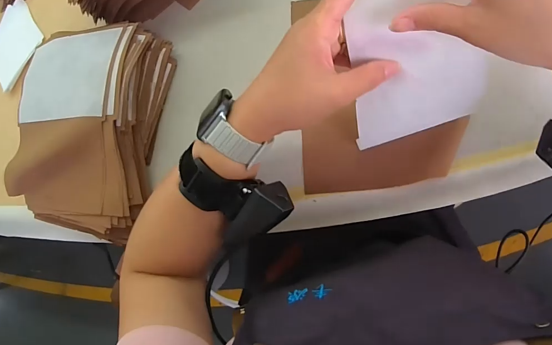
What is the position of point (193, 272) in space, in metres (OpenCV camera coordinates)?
(-0.077, 0.093, 0.300)

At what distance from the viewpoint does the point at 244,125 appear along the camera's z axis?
0.824ft

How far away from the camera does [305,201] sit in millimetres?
340

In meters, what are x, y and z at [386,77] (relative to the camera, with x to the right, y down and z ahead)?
(0.081, -0.070, 0.237)

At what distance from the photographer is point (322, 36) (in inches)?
8.45

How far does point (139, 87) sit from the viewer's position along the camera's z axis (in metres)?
0.351

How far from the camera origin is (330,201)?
13.25 inches

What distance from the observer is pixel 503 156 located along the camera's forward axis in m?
0.304

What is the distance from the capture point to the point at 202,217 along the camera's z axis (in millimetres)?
281

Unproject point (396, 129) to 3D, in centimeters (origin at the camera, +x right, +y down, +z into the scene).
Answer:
(10.5, -3.6, 28.5)

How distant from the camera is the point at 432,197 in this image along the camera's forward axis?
329 millimetres

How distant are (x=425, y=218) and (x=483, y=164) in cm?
16.9

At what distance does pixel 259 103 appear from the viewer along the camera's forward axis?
238 mm
